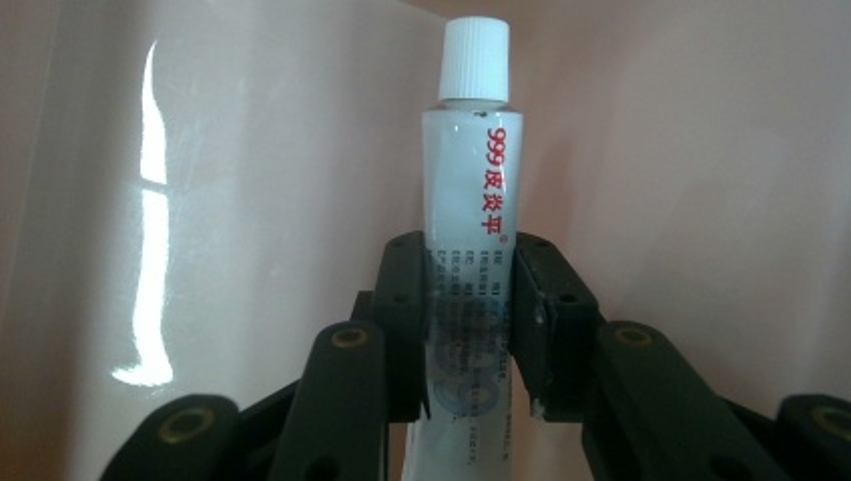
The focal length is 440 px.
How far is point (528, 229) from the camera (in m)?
0.148
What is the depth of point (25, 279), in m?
0.127
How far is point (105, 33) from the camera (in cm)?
12.8
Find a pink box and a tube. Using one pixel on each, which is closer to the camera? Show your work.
Pink box: at (251, 199), depth ≈ 14.6 cm
Tube: at (470, 191), depth ≈ 9.2 cm
Comparison: 9.2 < 14.6
Closer to the camera: tube
